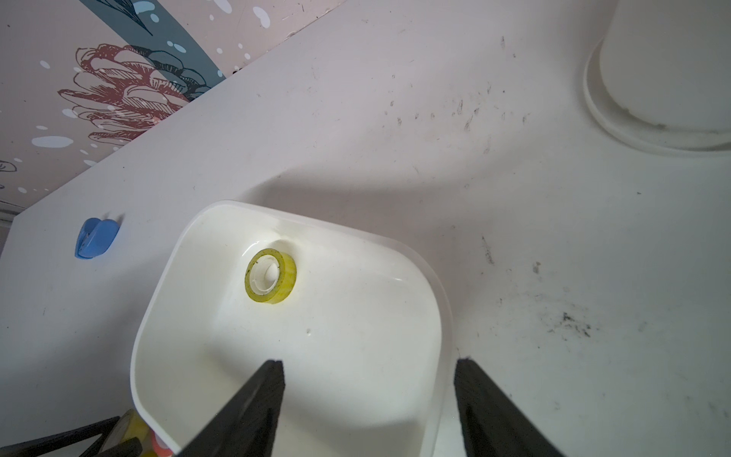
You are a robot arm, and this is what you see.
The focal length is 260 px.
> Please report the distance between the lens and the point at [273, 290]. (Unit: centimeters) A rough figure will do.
approximately 24 cm
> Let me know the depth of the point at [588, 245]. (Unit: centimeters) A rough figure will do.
approximately 18 cm
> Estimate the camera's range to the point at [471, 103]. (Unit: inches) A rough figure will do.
approximately 10 in
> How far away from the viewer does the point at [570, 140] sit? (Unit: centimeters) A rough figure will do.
approximately 20 cm
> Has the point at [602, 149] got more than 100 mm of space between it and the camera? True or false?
true
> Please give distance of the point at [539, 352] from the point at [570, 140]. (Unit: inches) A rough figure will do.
approximately 6 in
